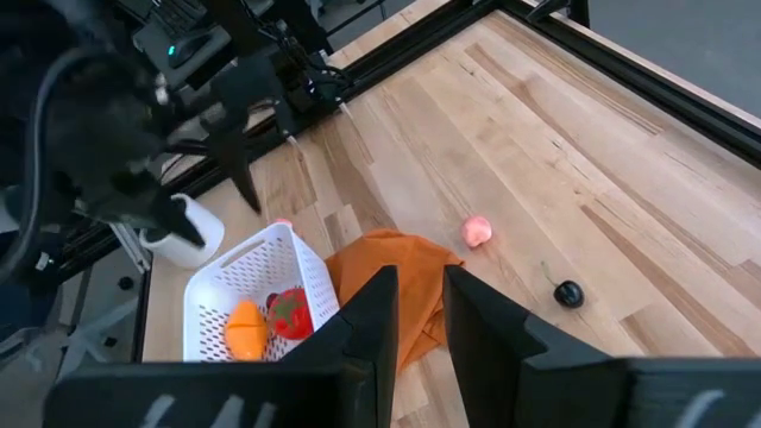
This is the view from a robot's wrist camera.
L/R offset from the fingertips to the red tomato at pixel (289,319) (cm; use signs: + is right): -11.7
forward gripper travel left to the pink toy at pixel (477,227) (cm): 28.3
the pink toy at pixel (477,227) side-to-side offset from the gripper axis (cm; use signs: + is right): 8.4
the red tomato at pixel (289,319) z distance from camera (cm): 41.1
